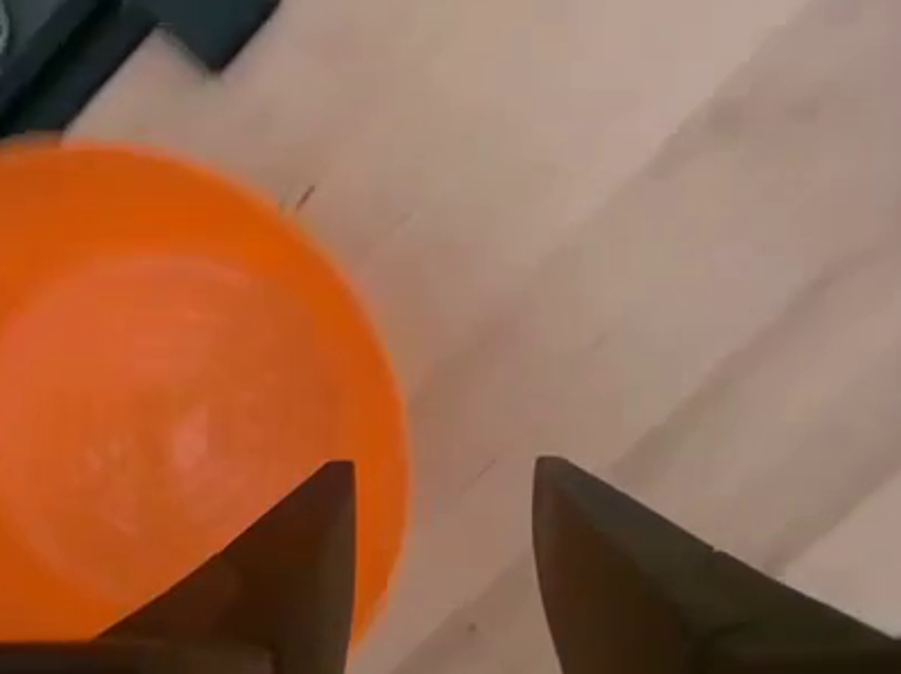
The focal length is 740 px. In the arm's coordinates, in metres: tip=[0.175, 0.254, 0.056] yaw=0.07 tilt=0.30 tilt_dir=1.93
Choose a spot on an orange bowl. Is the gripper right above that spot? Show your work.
Orange bowl: at (87, 369)
Where the gripper would land: (449, 422)
Offset right in the image ≈ -0.086 m
Offset up in the image ≈ 0.012 m
Image right, in the arm's axes = (cos(yaw), sin(yaw)) = (cos(0.07), sin(0.07)) = (0.998, 0.070)
Image up, in the arm's axes = (-sin(yaw), cos(yaw)) = (-0.070, 0.998)
Move = offset right × image right + offset up × image up = -0.086 × (0.998, 0.070) + 0.012 × (-0.070, 0.998) = (-0.087, 0.006) m
Target = tip + move = (0.175, 0.254) + (-0.087, 0.006) = (0.088, 0.260) m
Length of the move = √((-0.087)² + 0.006²) = 0.087 m
Lined up (within 0.02 m)? 0.087 ≥ 0.02, so no
